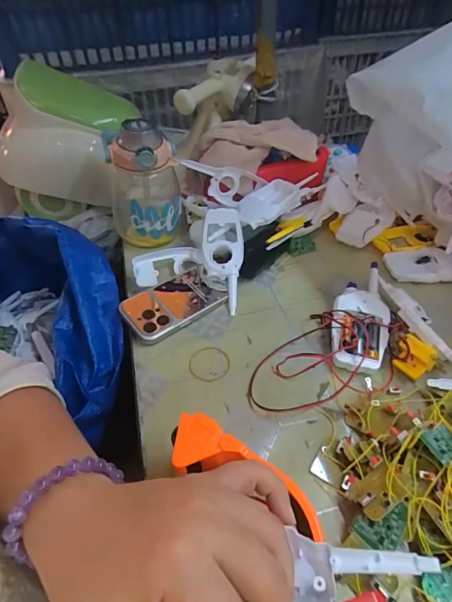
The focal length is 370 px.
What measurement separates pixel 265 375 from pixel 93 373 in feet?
0.676

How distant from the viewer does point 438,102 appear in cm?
34.9

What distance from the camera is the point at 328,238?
1.993ft

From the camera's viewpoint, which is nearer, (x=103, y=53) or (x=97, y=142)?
(x=97, y=142)

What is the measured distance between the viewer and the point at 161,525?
6.00 inches

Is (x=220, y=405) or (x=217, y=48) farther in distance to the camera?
(x=217, y=48)

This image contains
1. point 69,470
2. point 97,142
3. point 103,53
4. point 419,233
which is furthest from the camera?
point 103,53

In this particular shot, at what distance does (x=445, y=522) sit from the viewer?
0.920ft

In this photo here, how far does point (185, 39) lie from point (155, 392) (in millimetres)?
911

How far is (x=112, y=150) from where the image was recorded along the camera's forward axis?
523 millimetres

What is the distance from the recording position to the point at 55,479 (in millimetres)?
200

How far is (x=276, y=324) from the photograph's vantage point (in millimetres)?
472

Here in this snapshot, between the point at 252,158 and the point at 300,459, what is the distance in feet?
1.481

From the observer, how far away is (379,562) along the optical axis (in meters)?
0.218

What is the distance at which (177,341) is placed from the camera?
45.9 cm

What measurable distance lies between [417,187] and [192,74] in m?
0.653

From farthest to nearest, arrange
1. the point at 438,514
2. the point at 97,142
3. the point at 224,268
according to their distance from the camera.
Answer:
the point at 97,142 > the point at 224,268 > the point at 438,514

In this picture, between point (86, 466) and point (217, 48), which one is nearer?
point (86, 466)

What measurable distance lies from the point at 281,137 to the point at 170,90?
523 mm

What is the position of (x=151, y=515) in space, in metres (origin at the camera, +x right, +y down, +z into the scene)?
(-0.032, 0.092, 0.159)

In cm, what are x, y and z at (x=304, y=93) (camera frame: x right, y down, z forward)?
(21.0, -55.6, 98.9)

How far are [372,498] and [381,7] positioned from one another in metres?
1.288

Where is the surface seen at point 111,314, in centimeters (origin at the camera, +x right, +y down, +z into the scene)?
(-14.7, 1.7, 47.6)
